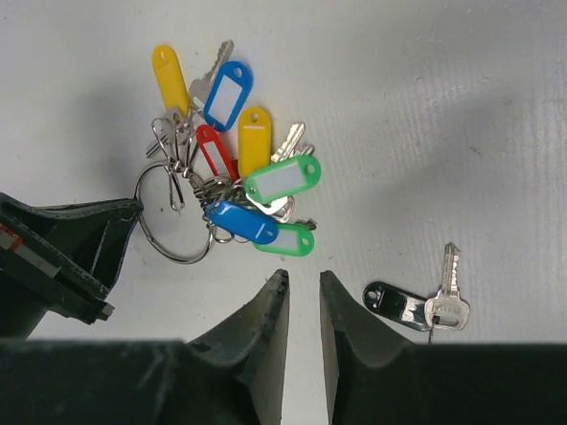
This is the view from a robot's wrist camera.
1. which one's farther from the fingertips, the long yellow tag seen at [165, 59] or the silver key blade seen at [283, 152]?
the long yellow tag
2. Based on the image, should the gripper go left or right to retreat from the red-tagged key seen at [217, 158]?
right
3. Is 200mm forward too far, in the sense that the gripper's fingertips would go past the red-tagged key? Answer yes or no.
yes
